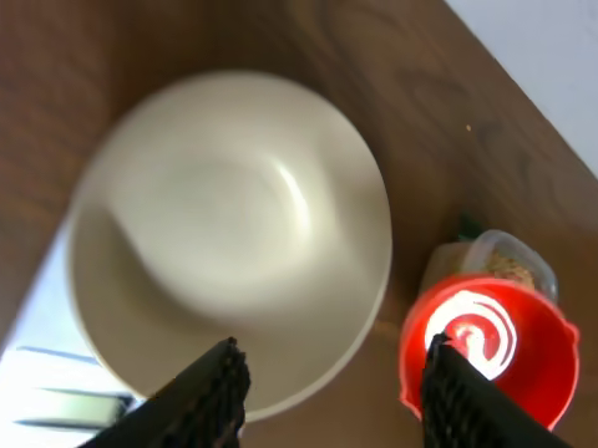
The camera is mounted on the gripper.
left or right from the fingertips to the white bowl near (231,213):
Left
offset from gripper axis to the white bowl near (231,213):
Left by 67mm, then down by 34mm
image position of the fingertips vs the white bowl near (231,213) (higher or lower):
Lower
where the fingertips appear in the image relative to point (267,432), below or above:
Above
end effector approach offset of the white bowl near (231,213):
160mm
